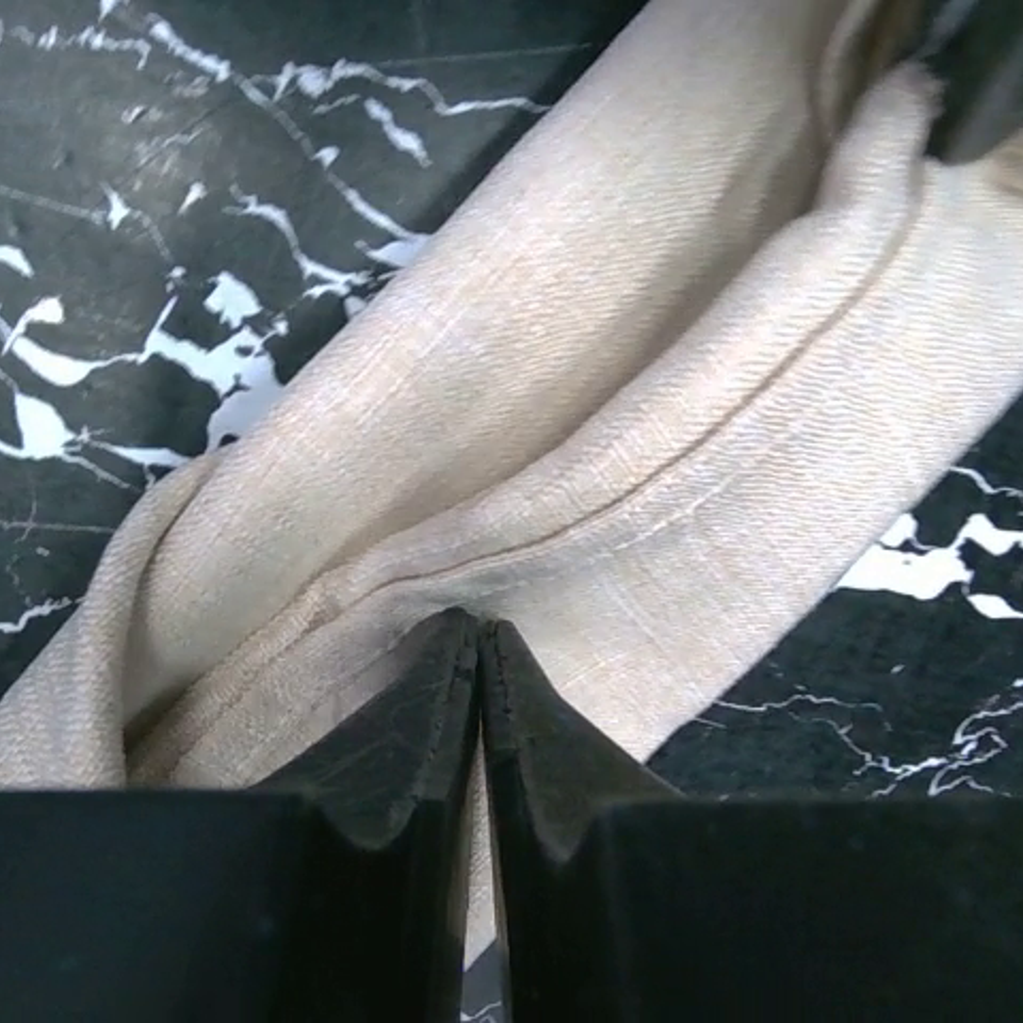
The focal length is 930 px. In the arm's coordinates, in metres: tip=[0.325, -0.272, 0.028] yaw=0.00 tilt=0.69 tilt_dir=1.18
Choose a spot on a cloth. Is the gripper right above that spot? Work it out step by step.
Cloth: pixel (723, 318)
Going straight down, the gripper lands at: (455, 604)
Offset right in the image ≈ 0.034 m
Offset up in the image ≈ 0.050 m
Image right, in the arm's axes = (cos(yaw), sin(yaw)) = (cos(0.00), sin(0.00)) = (1.000, 0.000)
Image up, in the arm's axes = (-sin(yaw), cos(yaw)) = (0.000, 1.000)
Move = offset right · image right + offset up · image up = 0.034 · (1.000, 0.000) + 0.050 · (0.000, 1.000) = (0.034, 0.050) m
Target = tip + move = (0.325, -0.272) + (0.034, 0.050) = (0.359, -0.222) m
Distance to move = √(0.034² + 0.050²) = 0.060 m
Lined up (within 0.02 m)? 0.060 ≥ 0.02, so no
